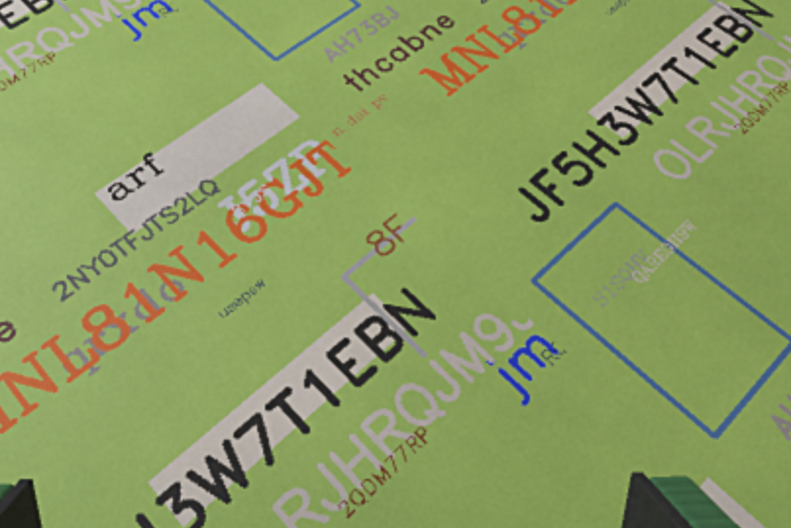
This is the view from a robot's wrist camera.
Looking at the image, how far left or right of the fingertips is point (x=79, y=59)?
78 millimetres to the left.

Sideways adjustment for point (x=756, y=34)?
137 millimetres to the right.

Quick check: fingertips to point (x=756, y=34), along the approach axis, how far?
131 millimetres.

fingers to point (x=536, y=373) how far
74 millimetres.

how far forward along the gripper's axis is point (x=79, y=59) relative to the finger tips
123 millimetres.

